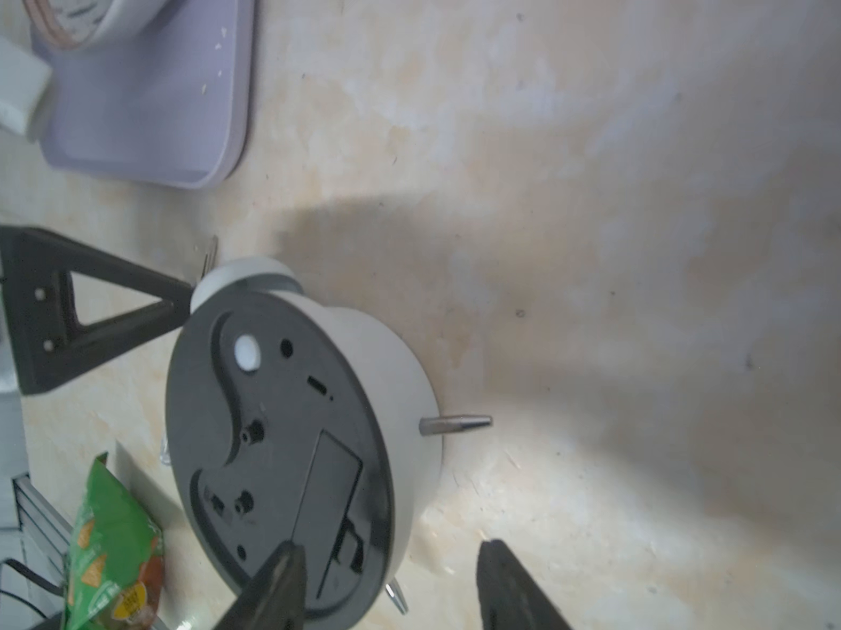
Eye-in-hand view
Report the distance the lilac tray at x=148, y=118 lies ahead of the fingertips along the gripper's heading.
19.8 centimetres.
need to line up on the lilac tray, how much each way
Left: 15.6 centimetres, up: 10.4 centimetres.
